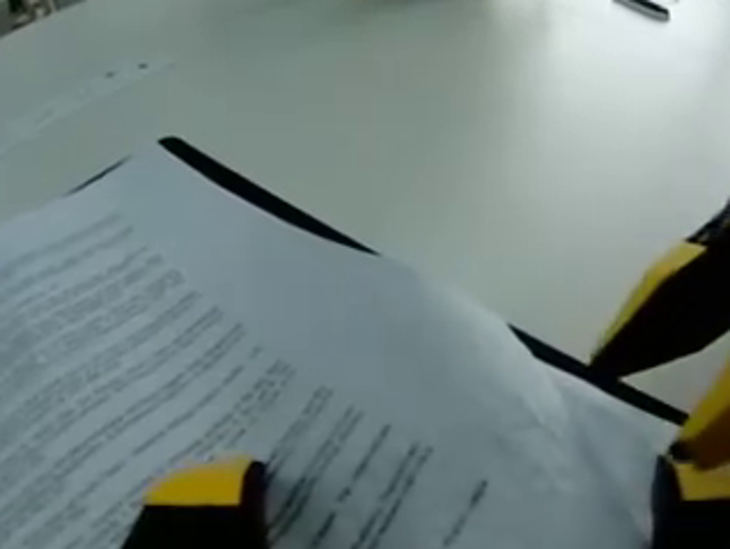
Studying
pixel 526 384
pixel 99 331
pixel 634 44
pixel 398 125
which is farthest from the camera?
pixel 634 44

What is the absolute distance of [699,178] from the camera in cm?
24.4

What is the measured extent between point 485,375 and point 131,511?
0.385 ft

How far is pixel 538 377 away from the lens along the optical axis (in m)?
0.14

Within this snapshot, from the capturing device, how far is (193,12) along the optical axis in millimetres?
523

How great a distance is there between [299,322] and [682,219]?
0.657 ft

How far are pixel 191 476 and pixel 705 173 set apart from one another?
0.32 meters

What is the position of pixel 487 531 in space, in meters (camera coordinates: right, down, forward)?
(0.029, 0.068, 0.110)

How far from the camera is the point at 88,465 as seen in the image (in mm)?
128

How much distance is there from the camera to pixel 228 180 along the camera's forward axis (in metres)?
0.24

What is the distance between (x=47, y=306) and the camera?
17.5 cm

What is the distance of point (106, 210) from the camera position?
0.734ft

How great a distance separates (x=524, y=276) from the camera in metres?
0.19

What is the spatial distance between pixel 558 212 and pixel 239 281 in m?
0.15

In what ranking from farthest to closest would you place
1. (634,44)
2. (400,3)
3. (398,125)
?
1. (400,3)
2. (634,44)
3. (398,125)

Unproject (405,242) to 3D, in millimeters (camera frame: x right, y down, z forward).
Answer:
(17, -14, 208)

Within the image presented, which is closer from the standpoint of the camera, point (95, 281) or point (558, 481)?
point (558, 481)

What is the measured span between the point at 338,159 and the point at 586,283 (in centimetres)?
14.4

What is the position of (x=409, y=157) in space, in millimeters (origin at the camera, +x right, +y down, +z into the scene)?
(23, -64, 257)

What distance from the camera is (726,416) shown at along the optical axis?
6.2cm

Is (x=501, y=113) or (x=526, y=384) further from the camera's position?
(x=501, y=113)

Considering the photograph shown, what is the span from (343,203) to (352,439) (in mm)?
125

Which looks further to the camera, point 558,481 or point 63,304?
point 63,304
